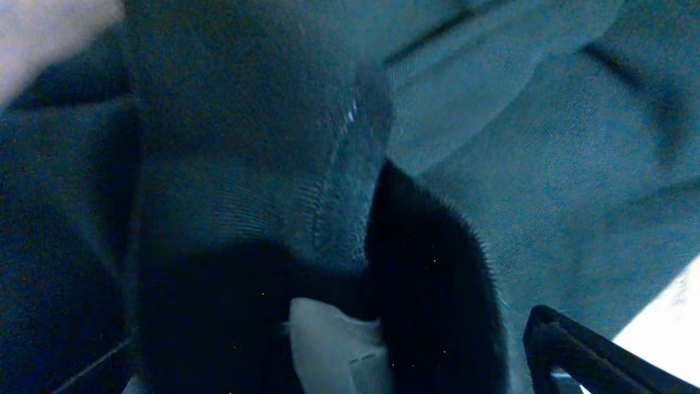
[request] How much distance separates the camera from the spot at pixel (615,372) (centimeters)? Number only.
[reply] 6.4
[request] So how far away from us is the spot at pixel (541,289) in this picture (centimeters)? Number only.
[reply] 13.3
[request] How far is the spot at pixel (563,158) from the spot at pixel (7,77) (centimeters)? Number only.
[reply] 21.6
